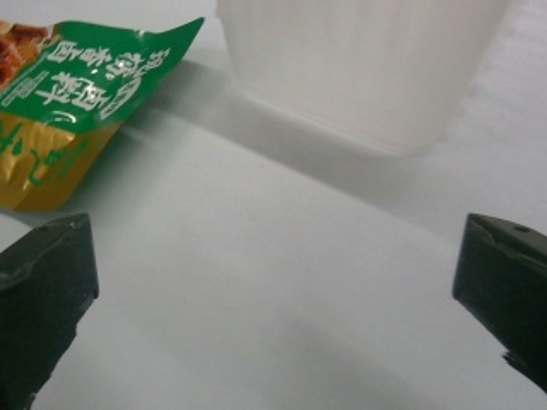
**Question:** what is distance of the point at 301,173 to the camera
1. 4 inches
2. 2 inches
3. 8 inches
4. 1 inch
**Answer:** 3

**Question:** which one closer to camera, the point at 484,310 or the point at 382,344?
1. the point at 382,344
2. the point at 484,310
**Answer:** 2

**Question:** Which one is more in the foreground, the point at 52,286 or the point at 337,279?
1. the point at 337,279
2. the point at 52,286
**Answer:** 2

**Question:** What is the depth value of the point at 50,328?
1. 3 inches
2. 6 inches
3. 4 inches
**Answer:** 1

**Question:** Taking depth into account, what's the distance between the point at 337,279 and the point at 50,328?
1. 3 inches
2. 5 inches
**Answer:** 2

